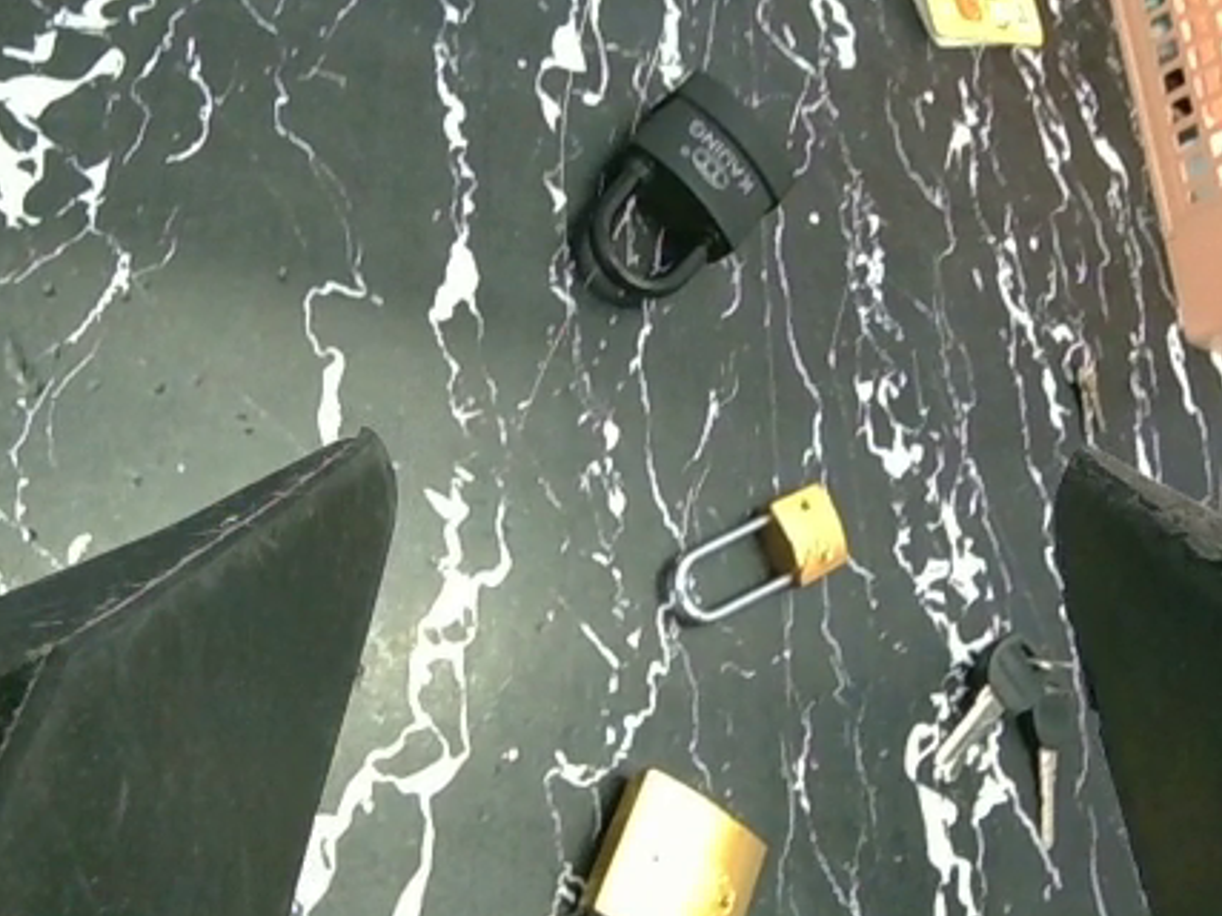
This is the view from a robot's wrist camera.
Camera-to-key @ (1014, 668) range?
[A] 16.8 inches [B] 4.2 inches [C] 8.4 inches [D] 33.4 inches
A
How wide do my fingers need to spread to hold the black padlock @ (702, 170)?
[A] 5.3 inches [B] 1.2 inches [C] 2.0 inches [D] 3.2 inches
C
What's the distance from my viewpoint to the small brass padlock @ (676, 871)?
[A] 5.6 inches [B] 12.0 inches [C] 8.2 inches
B
